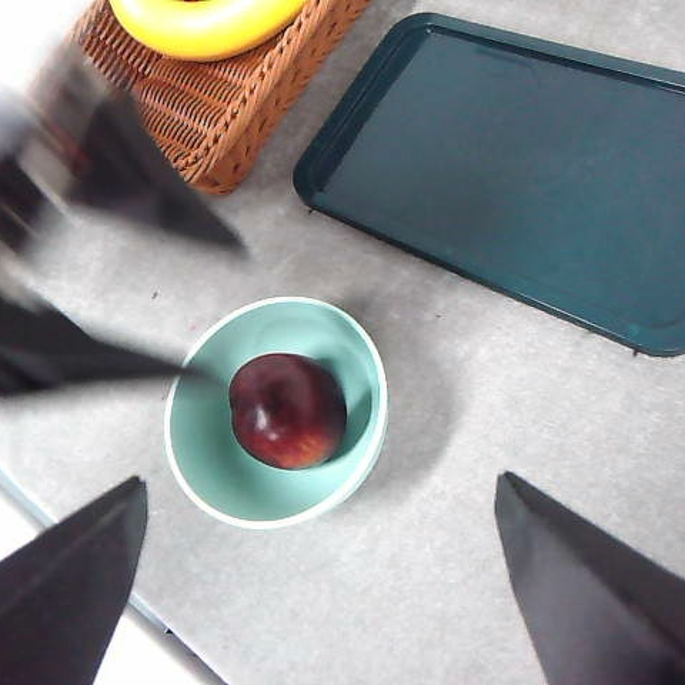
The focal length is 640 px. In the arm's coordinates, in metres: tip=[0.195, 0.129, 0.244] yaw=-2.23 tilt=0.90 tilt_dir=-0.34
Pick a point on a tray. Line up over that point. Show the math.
Tray: pixel (554, 170)
Where the gripper would land: (485, 600)
Offset right in the image ≈ 0.066 m
Offset up in the image ≈ 0.232 m
Image right, in the arm's axes = (cos(yaw), sin(yaw)) = (cos(-2.23), sin(-2.23)) = (-0.612, -0.790)
Image up, in the arm's axes = (-sin(yaw), cos(yaw)) = (0.790, -0.612)
Move = offset right × image right + offset up × image up = 0.066 × (-0.612, -0.790) + 0.232 × (0.790, -0.612) = (0.143, -0.194) m
Goal = tip + move = (0.195, 0.129) + (0.143, -0.194) = (0.338, -0.065) m
Distance to move = √(0.143² + (-0.194)²) = 0.241 m
Lined up already (within 0.02 m)? 0.241 ≥ 0.02, so no
